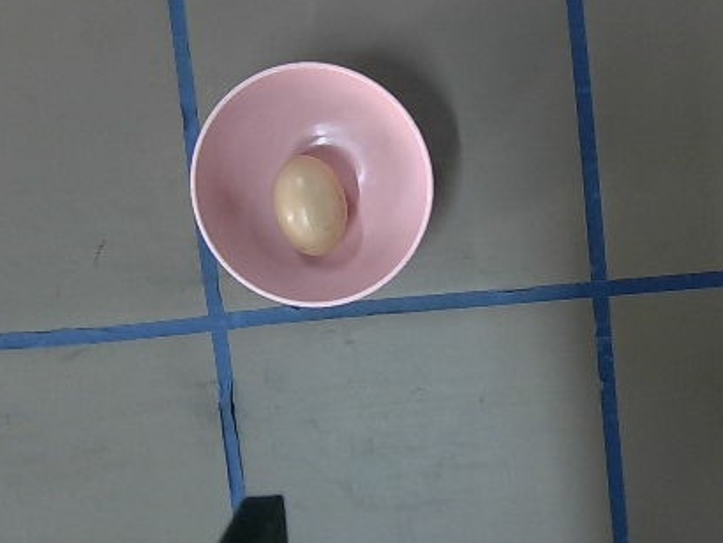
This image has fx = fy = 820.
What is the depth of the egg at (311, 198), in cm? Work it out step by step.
Physical span ≈ 5.8 cm
Edges: (311, 157), (311, 256)
Span in pixels = 256 − 157 = 99 px
Depth = focal length × physical span / span in pixels = 820 × 5.8 / 99 = 48.0 cm
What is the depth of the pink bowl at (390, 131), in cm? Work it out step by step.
Physical span ≈ 13.6 cm
Edges: (312, 62), (312, 307)
Span in pixels = 307 − 62 = 245 px
Depth = focal length × physical span / span in pixels = 820 × 13.6 / 245 = 45.5 cm
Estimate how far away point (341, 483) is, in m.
0.52
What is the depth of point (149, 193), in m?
0.51
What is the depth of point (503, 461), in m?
0.52
